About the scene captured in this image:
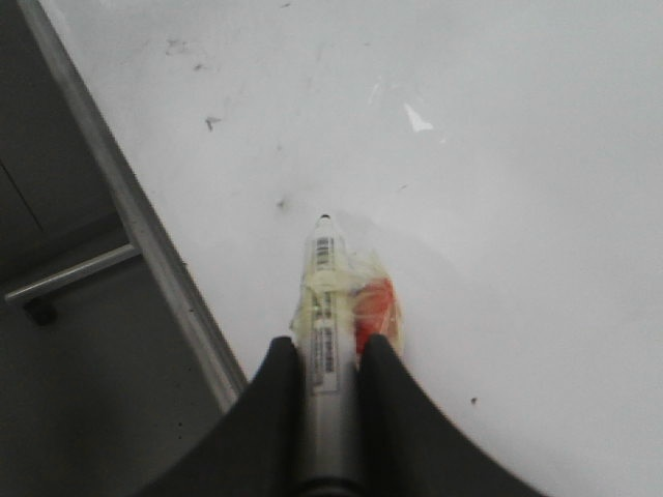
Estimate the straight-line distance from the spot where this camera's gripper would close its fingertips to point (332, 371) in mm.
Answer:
10

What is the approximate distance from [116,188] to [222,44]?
0.109 m

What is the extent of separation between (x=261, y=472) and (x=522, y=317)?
0.123 m

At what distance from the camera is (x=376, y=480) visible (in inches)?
3.41

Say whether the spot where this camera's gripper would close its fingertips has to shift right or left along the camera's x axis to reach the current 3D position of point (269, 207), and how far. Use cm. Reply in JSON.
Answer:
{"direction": "left", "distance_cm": 3.1}

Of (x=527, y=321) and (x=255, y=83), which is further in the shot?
(x=255, y=83)

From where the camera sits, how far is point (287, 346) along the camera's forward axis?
10.7cm

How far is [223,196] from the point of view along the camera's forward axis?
0.253m

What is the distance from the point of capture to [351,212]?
0.684 ft

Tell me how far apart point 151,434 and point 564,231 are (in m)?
1.088

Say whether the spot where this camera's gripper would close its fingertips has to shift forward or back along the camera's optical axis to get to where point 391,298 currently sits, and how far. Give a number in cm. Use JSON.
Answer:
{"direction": "forward", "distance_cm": 2.5}

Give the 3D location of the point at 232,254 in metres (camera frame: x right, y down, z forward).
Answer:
(-0.050, 0.008, 0.247)

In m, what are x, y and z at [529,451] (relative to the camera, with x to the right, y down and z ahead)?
(0.062, 0.068, 0.163)

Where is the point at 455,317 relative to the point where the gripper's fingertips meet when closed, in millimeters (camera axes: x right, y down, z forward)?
(42, -4, 63)

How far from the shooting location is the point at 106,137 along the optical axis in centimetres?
32.1

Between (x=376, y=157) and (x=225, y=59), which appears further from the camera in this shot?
(x=225, y=59)

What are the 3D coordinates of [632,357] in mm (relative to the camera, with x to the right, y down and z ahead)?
(86, 35, 148)

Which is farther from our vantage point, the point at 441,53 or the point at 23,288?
the point at 23,288

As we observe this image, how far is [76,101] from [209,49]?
131 mm

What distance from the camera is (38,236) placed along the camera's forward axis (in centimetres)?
117.3

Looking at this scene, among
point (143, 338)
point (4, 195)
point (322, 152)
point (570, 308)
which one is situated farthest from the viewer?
point (143, 338)

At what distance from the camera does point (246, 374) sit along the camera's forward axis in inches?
9.30

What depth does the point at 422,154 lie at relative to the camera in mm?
192

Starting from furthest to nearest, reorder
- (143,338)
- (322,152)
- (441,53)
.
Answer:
(143,338) → (322,152) → (441,53)

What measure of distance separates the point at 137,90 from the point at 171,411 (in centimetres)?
93.9

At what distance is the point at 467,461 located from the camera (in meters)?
0.069

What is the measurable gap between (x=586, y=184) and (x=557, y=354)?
5.4 cm
